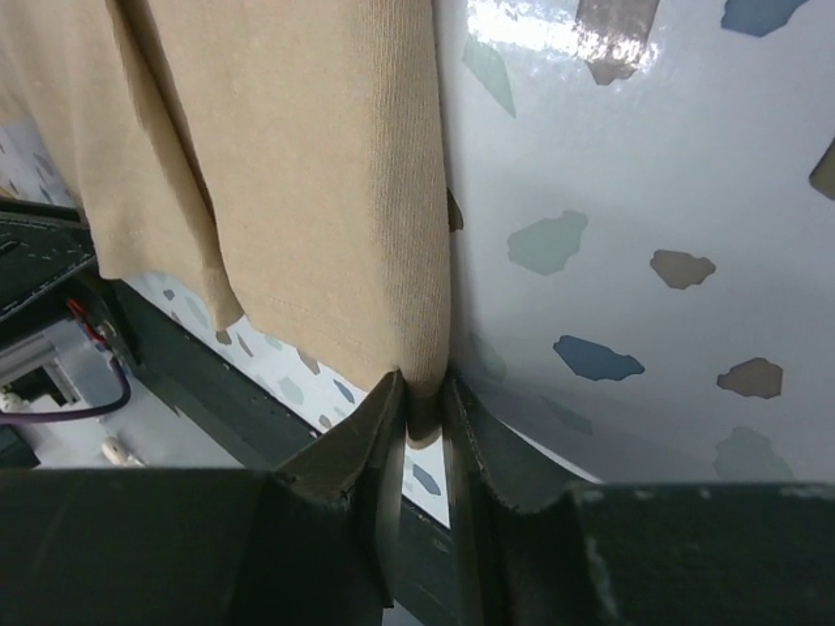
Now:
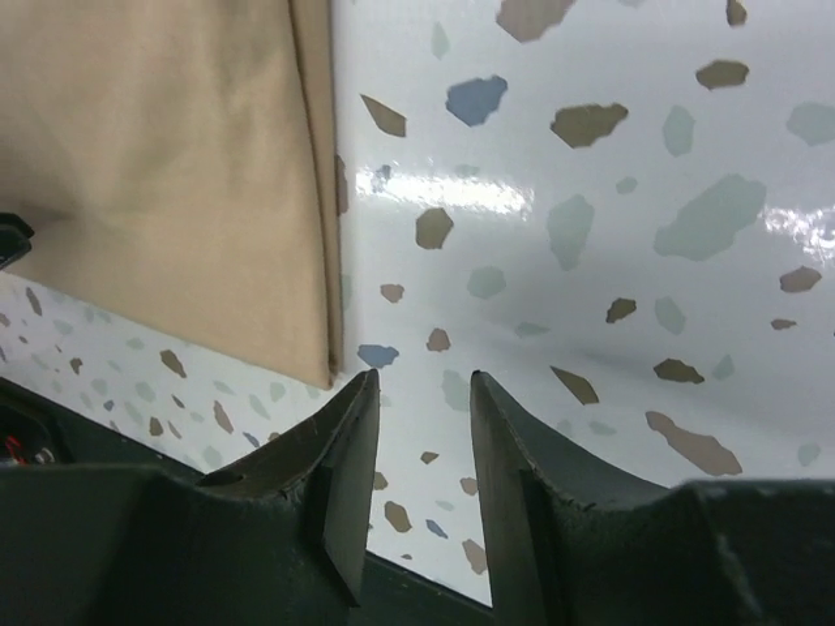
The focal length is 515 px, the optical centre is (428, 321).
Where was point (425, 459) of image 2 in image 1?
hidden
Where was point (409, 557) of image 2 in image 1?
hidden
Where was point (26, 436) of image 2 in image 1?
[87, 301]
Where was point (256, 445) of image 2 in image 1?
[350, 399]
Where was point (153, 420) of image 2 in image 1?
[221, 329]
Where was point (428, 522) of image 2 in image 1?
hidden
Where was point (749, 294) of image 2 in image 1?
out of view
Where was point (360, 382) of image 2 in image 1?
on the gripper
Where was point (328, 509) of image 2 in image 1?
on the gripper
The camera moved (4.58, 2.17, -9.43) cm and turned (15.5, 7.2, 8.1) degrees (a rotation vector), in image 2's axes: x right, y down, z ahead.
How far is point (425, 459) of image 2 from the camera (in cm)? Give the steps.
Same point in image 1: hidden, so can't triangulate
Depth by eye ≈ 21.8 cm
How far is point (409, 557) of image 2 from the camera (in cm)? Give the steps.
Same point in image 1: hidden, so can't triangulate
Depth by eye ≈ 25.3 cm
